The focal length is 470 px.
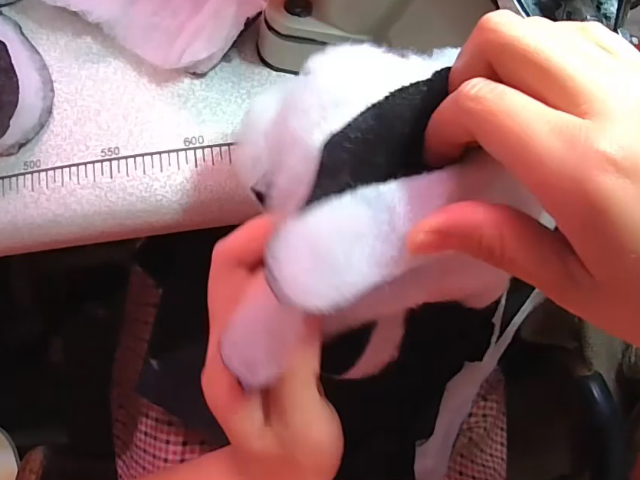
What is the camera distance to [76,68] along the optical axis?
25.3cm

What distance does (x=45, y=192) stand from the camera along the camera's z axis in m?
0.24

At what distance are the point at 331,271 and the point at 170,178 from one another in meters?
0.16

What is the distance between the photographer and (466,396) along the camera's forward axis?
335 millimetres

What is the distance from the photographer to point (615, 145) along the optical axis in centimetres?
9.7

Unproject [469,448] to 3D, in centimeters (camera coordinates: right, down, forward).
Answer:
(14.2, 19.6, 39.8)

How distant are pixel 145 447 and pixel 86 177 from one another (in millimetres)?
277

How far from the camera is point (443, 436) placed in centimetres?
32.2

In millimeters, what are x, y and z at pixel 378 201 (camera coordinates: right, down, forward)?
(18, -12, 142)

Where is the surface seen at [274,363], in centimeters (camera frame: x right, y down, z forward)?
(-1.5, 4.2, 15.7)

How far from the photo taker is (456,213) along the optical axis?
133 mm

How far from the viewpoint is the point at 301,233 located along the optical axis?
131 millimetres

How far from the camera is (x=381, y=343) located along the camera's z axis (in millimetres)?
183

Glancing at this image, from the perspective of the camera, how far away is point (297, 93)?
132 millimetres
